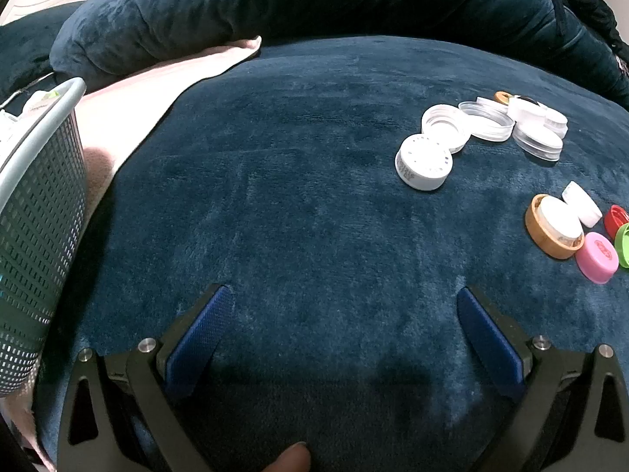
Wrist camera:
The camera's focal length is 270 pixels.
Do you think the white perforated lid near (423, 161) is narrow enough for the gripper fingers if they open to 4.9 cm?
yep
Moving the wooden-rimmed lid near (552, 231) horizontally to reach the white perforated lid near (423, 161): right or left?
left
